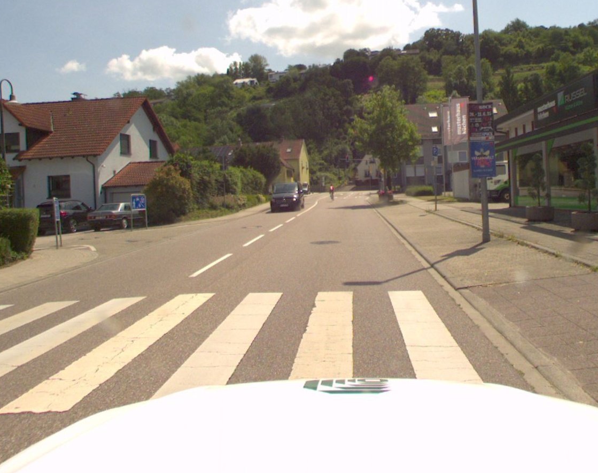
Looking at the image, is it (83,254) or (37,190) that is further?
(37,190)

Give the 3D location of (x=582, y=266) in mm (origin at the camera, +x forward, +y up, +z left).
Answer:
(7970, -455, -4519)

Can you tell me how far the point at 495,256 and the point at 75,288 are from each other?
7520 mm

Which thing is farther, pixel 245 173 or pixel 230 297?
pixel 245 173

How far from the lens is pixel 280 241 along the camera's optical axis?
1443 cm

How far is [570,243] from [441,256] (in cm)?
264

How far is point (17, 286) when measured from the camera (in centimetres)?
988

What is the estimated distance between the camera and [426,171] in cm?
5568

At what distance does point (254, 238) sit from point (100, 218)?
1408cm

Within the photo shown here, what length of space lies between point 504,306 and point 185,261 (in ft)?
23.6

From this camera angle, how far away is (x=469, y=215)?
1926 centimetres

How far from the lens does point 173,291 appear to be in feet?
26.3

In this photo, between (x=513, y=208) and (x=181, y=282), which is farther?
(x=513, y=208)

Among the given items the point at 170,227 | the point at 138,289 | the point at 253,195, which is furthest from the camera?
the point at 253,195

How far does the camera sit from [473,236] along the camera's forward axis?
43.7 feet

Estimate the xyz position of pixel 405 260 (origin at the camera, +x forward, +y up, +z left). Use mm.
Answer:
(10334, -454, -2176)

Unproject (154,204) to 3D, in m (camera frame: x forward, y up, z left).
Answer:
(26.38, 1.64, 7.04)

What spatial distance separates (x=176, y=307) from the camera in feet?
22.5

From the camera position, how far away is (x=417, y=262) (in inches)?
398

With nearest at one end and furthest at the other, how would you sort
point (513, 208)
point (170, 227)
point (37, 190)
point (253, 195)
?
point (513, 208), point (170, 227), point (37, 190), point (253, 195)

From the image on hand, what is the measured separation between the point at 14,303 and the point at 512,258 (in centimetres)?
820

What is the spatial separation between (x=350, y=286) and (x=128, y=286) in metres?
3.68

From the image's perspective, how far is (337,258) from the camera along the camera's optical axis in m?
10.8
